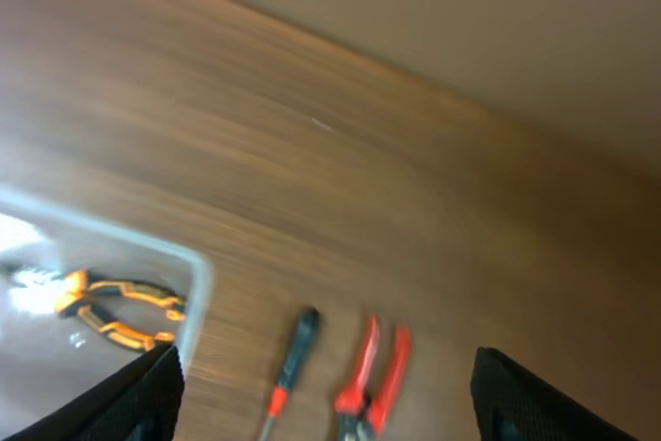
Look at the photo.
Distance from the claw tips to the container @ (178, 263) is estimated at 12.1 inches.
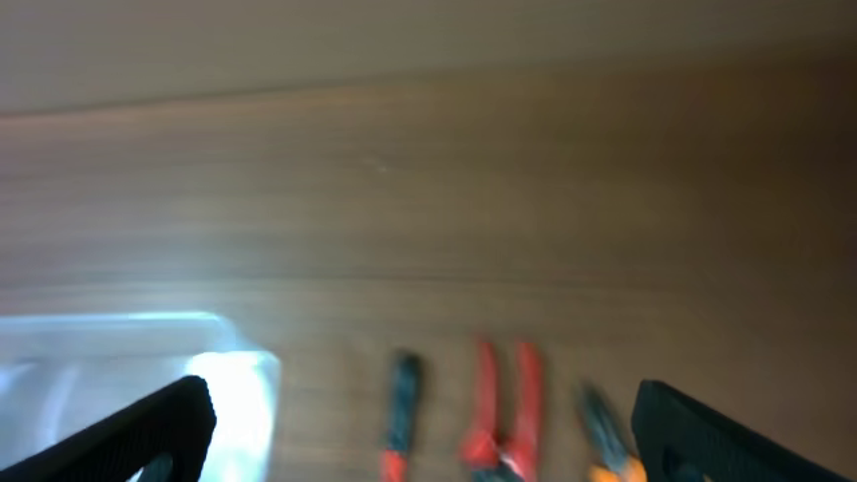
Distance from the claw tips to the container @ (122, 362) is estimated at 16.4 inches.
